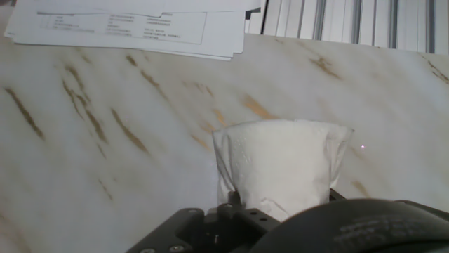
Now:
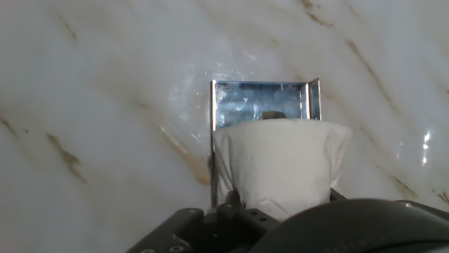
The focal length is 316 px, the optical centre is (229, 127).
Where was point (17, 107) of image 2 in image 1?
out of view
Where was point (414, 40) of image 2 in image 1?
[421, 176]
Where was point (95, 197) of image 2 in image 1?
out of view
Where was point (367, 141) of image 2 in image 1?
out of view
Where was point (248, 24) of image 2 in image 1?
hidden
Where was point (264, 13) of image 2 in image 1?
hidden
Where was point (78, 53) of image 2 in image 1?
[114, 211]
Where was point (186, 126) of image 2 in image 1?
out of view
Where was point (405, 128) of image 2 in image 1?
out of view
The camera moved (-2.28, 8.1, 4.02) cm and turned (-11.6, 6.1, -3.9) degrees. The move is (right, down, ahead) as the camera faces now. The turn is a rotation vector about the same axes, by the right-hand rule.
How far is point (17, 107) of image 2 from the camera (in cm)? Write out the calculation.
Same point in image 1: out of view, so can't triangulate
Estimated depth: about 28.9 cm
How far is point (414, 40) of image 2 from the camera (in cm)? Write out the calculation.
Same point in image 1: (421, 176)
Lens distortion: small
Corrected for the turn = (421, 176) rotated by (11.6, -6.1, 3.9) degrees = (374, 122)
Disparity in y = 122 - 40 = 82 px
Pixels from centre = 122 - 127 = -5 px
Depth = (focal length * move down - pixels from centre * move ahead) / disparity = (316 * 8.1 - (-5) * 4.02) / 82 = (2559.6 - (-20.1)) / 82 = 2579.7 / 82 = 31.5 cm
